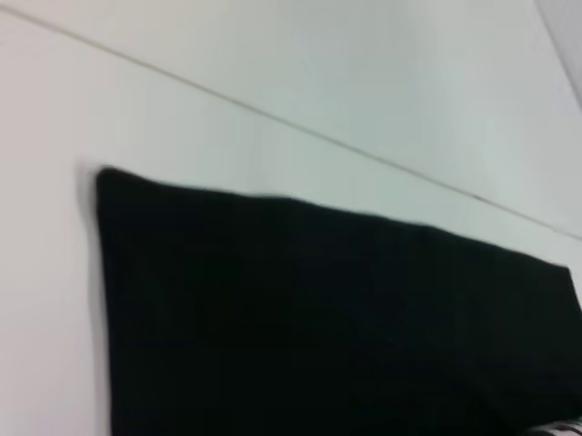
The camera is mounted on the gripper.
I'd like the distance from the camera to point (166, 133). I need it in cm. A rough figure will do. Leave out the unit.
31
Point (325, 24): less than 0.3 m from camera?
no
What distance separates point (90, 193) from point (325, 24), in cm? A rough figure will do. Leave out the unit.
29
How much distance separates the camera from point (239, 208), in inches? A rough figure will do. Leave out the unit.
13
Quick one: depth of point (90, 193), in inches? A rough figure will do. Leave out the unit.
10
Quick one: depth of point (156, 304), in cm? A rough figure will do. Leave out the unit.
26
